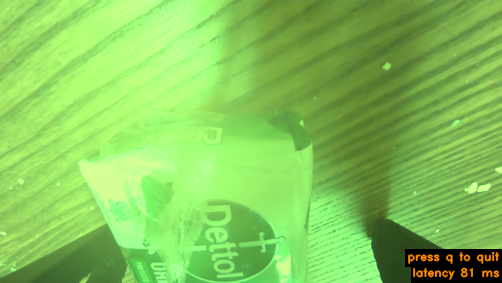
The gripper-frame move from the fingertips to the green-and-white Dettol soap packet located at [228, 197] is 0.4 cm to the left, 3.5 cm up and 2.4 cm back.
